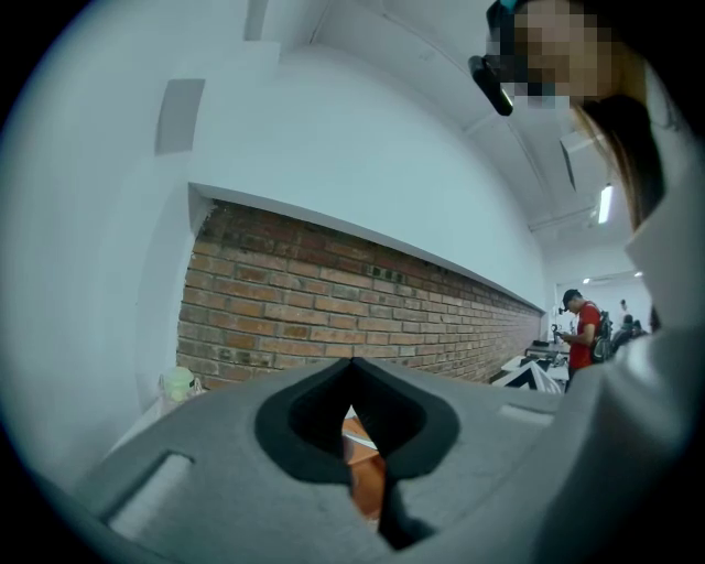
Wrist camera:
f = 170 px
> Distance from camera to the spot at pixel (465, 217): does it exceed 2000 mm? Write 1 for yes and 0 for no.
0
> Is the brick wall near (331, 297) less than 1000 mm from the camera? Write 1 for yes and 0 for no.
1
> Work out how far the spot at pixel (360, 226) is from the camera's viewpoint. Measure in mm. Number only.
564
